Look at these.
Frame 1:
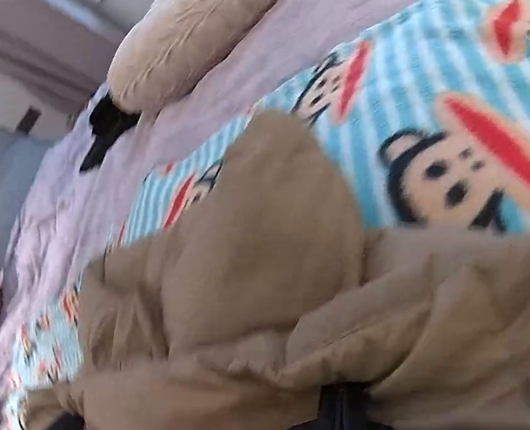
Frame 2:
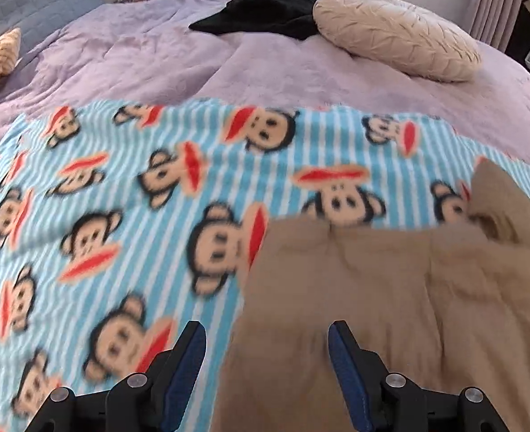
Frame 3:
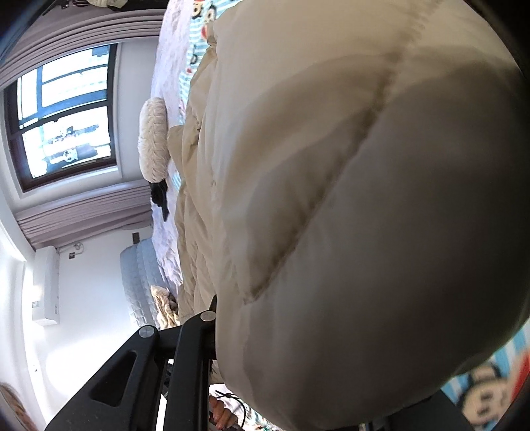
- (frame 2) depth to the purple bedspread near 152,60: 470 millimetres
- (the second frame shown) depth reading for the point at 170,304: 189 millimetres
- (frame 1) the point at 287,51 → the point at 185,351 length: 274 millimetres
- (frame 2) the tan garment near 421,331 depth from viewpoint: 115 millimetres
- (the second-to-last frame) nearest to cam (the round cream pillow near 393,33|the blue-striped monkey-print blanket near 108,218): the blue-striped monkey-print blanket
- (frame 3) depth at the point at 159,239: 1395 millimetres
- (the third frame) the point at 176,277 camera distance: 1184 millimetres
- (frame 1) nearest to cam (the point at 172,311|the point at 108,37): the point at 172,311
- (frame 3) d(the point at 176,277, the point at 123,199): 1205 millimetres
